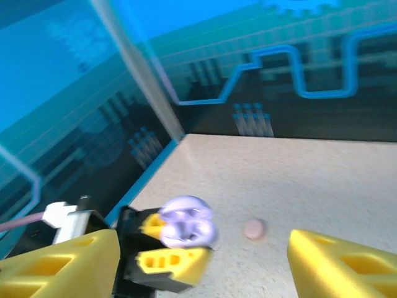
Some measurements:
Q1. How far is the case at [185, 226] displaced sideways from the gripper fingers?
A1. Something like 1.4 centimetres left.

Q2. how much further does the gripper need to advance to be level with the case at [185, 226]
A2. Around 9.3 centimetres forward.

